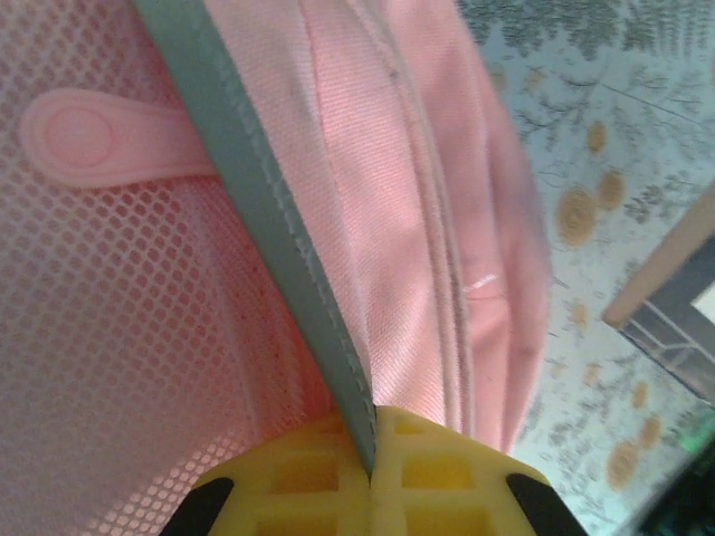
Query: How far away from the viewer does the point at (553, 94) sit? Tell me briefly.
Result: 26.4 centimeters or so.
Query: For this image, determine the depth of the point at (621, 42). Answer in a sentence.
Result: That's 29.0 centimeters.
Query: How far is the point at (533, 22) from where the picture was taken? Answer in a sentence.
Result: It's 25.1 centimeters away.
Query: Depth to the point at (612, 508), please. Tell me briefly.
Result: Looks like 33.4 centimeters.
Query: Out of the point at (518, 60) and the point at (587, 480), which one is the farther away? Tell me briefly.
Result: The point at (587, 480), I'd say.
Query: Can you estimate how far the point at (570, 54) is from the point at (621, 42)? Tell me briefly.
Result: Approximately 5.5 centimeters.
Query: Quick one: depth of the point at (570, 54)? Answer in a sentence.
Result: The depth is 26.8 centimeters.
